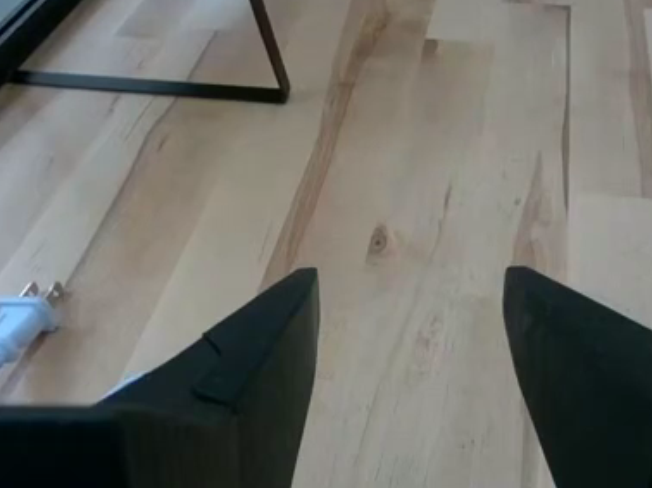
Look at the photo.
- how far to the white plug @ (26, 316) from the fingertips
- 0.199 meters
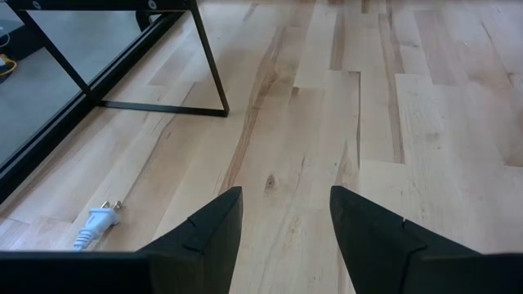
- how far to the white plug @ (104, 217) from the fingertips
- 0.201 meters
